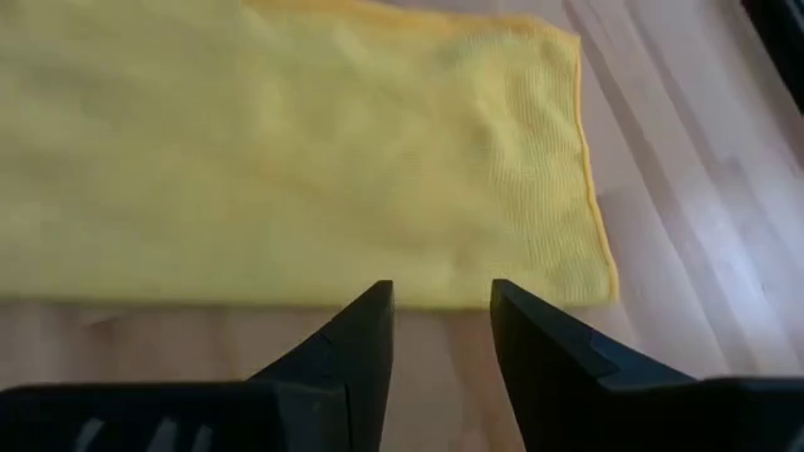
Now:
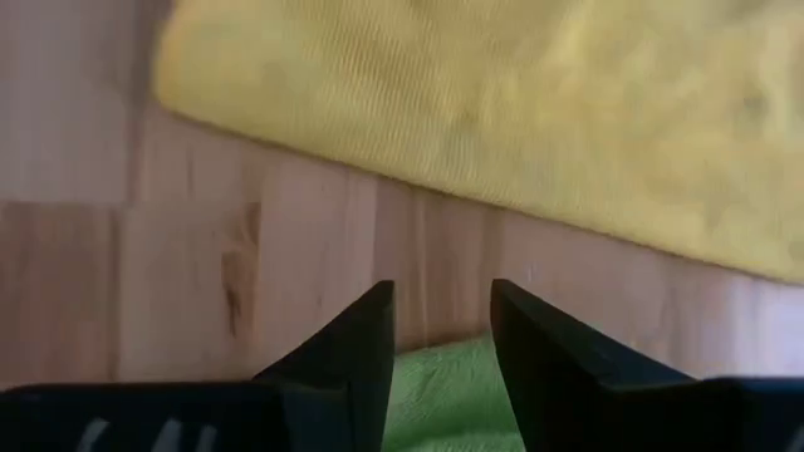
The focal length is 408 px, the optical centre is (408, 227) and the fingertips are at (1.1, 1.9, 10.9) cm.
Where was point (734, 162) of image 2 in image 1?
[471, 200]
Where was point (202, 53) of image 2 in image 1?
out of view
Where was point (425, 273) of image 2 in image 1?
out of view
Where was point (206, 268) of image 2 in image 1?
out of view
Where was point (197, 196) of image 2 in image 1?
out of view
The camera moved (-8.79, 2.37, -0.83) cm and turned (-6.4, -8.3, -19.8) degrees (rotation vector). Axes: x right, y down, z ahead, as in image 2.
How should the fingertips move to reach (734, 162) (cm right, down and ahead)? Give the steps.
Match in image 1: (471, 200)
Lens distortion: small
Without the rotation = (471, 200) rotated by (6.4, 8.3, 19.8) degrees = (547, 187)
Parallax in x = 547 − 734 = -187 px
Pixels from centre = 547 − 408 = 139 px
Depth = (focal length × move right − pixels from centre × move ahead) / parallax = (408 × (-8.79) − 139 × (-0.83)) / (-187) = (-3586.32 − (-115.37)) / (-187) = -3470.95 / (-187) = 18.6 cm
Right of the camera ≈ 15.1 cm
Down from the camera ≈ -3.0 cm
From the fingertips = (right, down, depth) − fingertips = (15.1, -3.0, 18.6) − (1.1, 1.9, 10.9) = (14.0, -4.9, 7.7) cm
Would the fingertips close on that exact spot? no
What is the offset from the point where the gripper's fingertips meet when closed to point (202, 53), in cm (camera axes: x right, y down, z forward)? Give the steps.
Match in image 1: out of view, so can't triangulate
Estimated depth ≈ 15.7 cm
Right of the camera = (x − centre x) × depth / focal length = (202 − 408) × 15.7 / 408 = -7.9 cm
Down from the camera = (y − centre y) × depth / focal length = (53 − 227) × 15.7 / 408 = -6.7 cm
From the fingertips = (right, down, depth) − fingertips = (-7.9, -6.7, 15.7) − (1.1, 1.9, 10.9) = (-9.0, -8.6, 4.8) cm
Would the fingertips close on that exact spot? no
